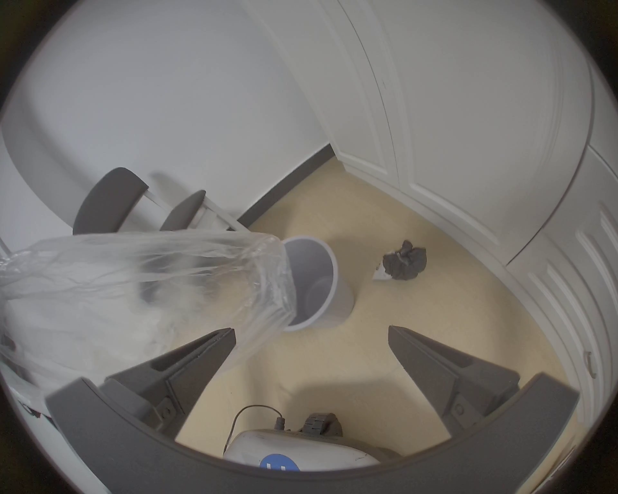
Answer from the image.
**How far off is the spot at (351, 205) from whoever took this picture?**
The camera is 0.704 meters from the spot at (351, 205).

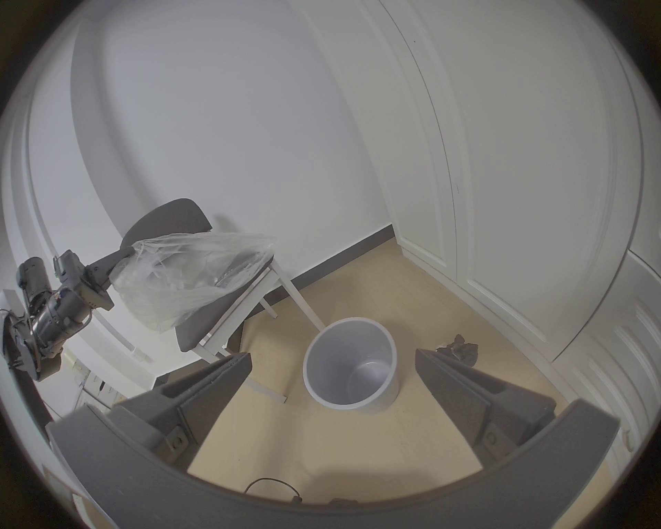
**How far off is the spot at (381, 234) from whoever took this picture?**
The camera is 1.073 meters from the spot at (381, 234).

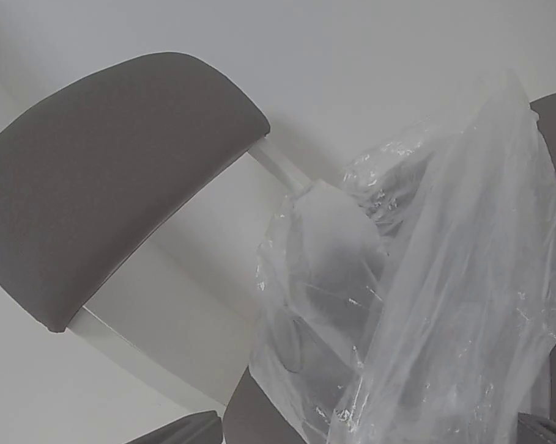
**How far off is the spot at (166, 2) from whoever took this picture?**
The camera is 0.538 meters from the spot at (166, 2).

